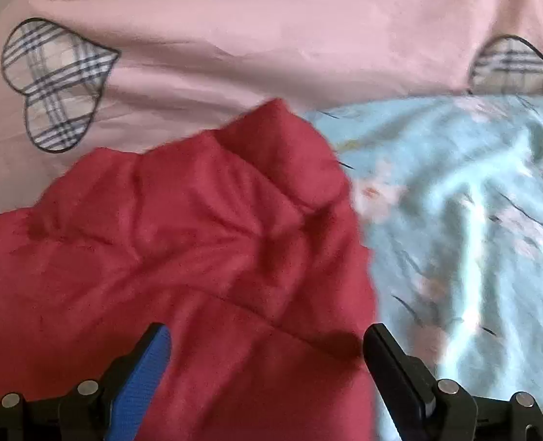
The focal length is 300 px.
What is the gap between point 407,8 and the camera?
0.784 feet

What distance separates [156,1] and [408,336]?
377mm

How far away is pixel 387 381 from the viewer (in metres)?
0.082

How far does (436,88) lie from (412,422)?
1.103 feet

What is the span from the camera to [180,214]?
172 mm

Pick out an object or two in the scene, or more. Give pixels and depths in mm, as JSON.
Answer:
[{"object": "pink quilt", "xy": [283, 20], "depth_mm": 253}, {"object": "blue bedcover", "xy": [512, 229], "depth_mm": 184}]

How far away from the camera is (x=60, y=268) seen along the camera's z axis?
0.150m

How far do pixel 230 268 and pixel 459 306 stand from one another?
0.485ft

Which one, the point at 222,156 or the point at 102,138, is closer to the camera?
the point at 222,156

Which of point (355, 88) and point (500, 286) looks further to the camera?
point (355, 88)

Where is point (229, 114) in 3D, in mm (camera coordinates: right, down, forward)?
(-48, -124, 330)

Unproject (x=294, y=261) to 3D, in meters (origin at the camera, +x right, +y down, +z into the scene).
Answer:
(0.011, 0.020, 0.149)

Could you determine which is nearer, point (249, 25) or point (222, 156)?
point (222, 156)

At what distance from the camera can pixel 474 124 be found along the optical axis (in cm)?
23.8

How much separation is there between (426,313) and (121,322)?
0.184 metres

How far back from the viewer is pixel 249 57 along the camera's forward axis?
0.272m

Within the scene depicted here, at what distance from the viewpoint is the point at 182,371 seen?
0.369 ft

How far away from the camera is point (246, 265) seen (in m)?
0.156
